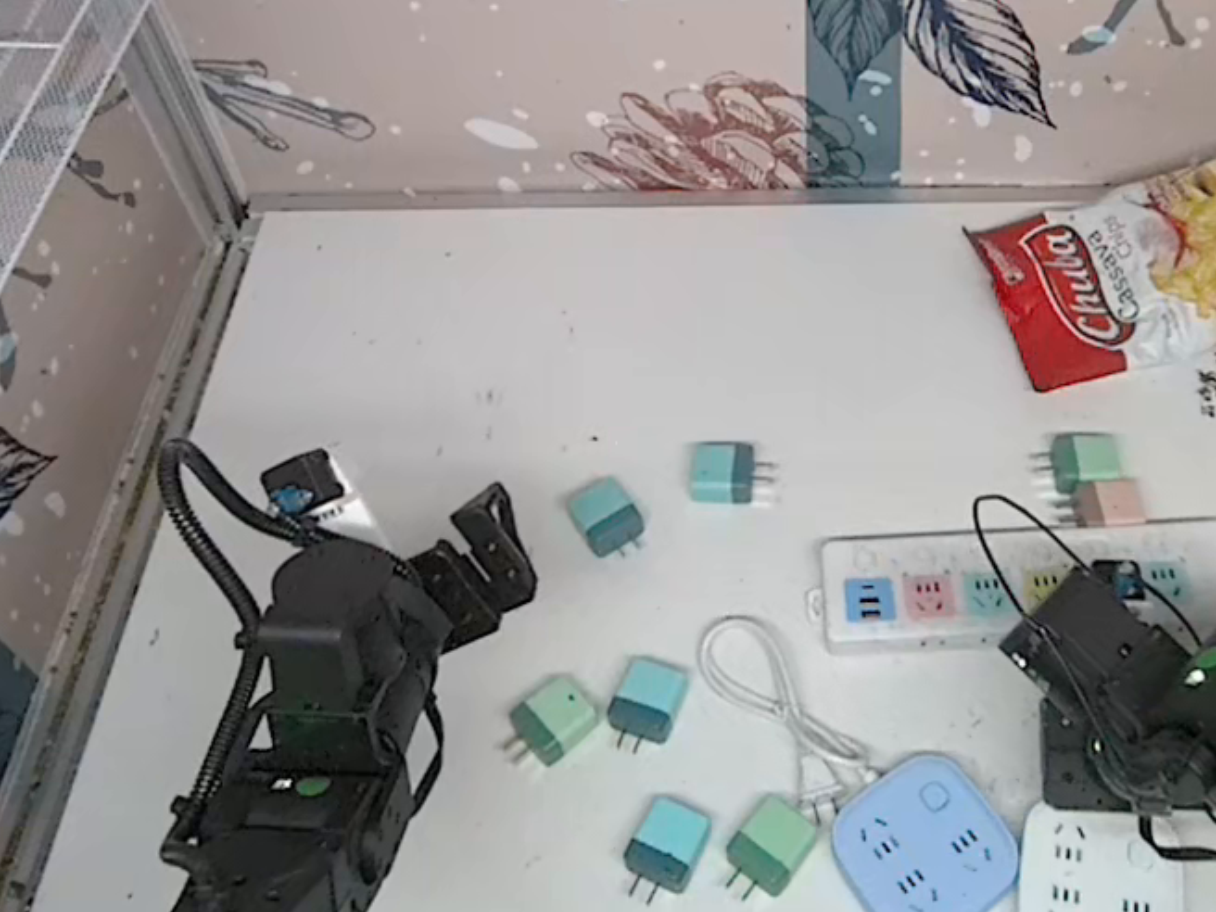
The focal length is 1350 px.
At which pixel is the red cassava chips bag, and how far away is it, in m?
(1133, 275), 1.122 m
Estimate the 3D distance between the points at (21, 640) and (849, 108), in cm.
77.8
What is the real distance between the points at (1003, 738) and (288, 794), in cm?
47.1
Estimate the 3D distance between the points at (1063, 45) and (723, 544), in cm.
51.8
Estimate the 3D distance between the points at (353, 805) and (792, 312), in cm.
60.8
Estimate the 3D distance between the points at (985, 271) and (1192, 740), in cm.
57.9
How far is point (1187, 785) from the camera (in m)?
0.645
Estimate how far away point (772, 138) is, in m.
1.236
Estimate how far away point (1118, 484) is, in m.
1.027
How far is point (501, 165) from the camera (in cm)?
125.6
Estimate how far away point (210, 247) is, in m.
1.273
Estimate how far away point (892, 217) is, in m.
1.266
